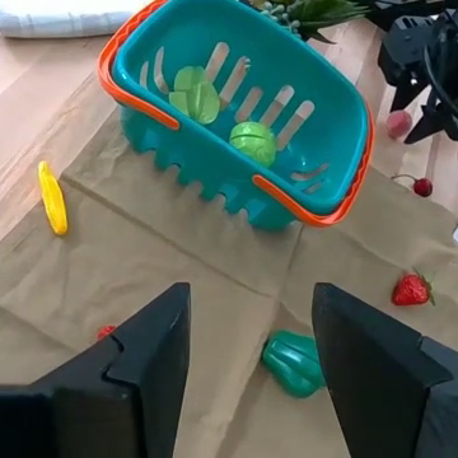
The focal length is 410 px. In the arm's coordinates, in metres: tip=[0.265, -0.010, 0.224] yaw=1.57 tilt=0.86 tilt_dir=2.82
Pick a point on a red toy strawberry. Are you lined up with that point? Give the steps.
Red toy strawberry: at (412, 290)
Going straight down, the gripper lands at: (129, 387)
Offset right in the image ≈ 0.274 m
Offset up in the image ≈ 0.098 m
Image right, in the arm's axes = (cos(yaw), sin(yaw)) = (cos(1.57), sin(1.57)) = (0.001, 1.000)
Image up, in the arm's axes = (-sin(yaw), cos(yaw)) = (-1.000, 0.001)
Move = offset right × image right + offset up × image up = 0.274 × (0.001, 1.000) + 0.098 × (-1.000, 0.001) = (-0.098, 0.274) m
New position = tip + move = (0.265, -0.010) + (-0.098, 0.274) = (0.167, 0.264) m
Length of the move = √((-0.098)² + 0.274²) = 0.291 m
Lined up (within 0.02 m)? 0.291 ≥ 0.02, so no
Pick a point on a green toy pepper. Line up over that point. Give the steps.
Green toy pepper: at (290, 361)
Going straight down, the gripper lands at: (129, 387)
Offset right in the image ≈ 0.125 m
Offset up in the image ≈ 0.021 m
Image right, in the arm's axes = (cos(yaw), sin(yaw)) = (cos(1.57), sin(1.57)) = (0.001, 1.000)
Image up, in the arm's axes = (-sin(yaw), cos(yaw)) = (-1.000, 0.001)
Move = offset right × image right + offset up × image up = 0.125 × (0.001, 1.000) + 0.021 × (-1.000, 0.001) = (-0.021, 0.125) m
New position = tip + move = (0.265, -0.010) + (-0.021, 0.125) = (0.244, 0.115) m
Length of the move = √((-0.021)² + 0.125²) = 0.127 m
Lined up already (within 0.02 m)? 0.127 ≥ 0.02, so no
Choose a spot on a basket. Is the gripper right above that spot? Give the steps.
Basket: at (211, 33)
Going straight down, the gripper lands at: (129, 387)
Offset right in the image ≈ 0.040 m
Offset up in the image ≈ 0.319 m
Image right, in the arm's axes = (cos(yaw), sin(yaw)) = (cos(1.57), sin(1.57)) = (0.001, 1.000)
Image up, in the arm's axes = (-sin(yaw), cos(yaw)) = (-1.000, 0.001)
Move = offset right × image right + offset up × image up = 0.040 × (0.001, 1.000) + 0.319 × (-1.000, 0.001) = (-0.319, 0.040) m
New position = tip + move = (0.265, -0.010) + (-0.319, 0.040) = (-0.054, 0.030) m
Length of the move = √((-0.319)² + 0.040²) = 0.321 m
Lined up (within 0.02 m)? 0.321 ≥ 0.02, so no
